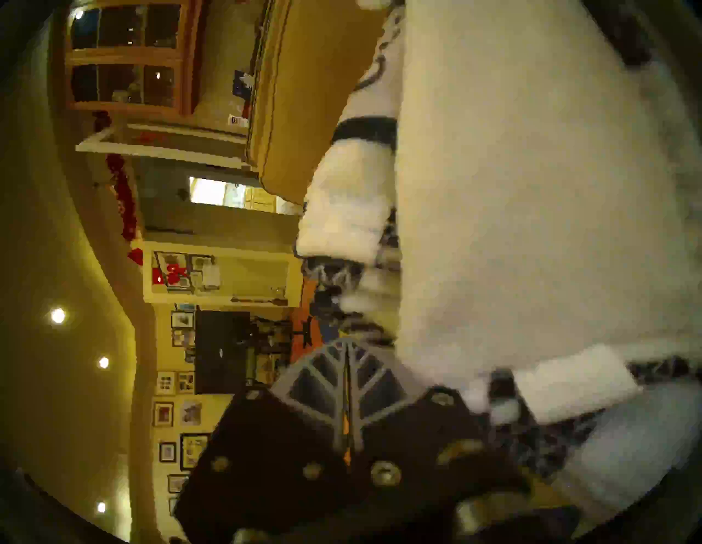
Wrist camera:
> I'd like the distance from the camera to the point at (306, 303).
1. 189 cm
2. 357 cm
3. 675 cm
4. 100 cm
2. 357 cm
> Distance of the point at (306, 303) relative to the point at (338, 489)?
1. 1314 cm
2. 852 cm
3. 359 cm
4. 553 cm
3. 359 cm
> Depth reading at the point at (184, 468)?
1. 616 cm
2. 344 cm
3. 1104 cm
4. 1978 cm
2. 344 cm
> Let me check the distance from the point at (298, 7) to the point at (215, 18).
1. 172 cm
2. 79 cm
1. 172 cm
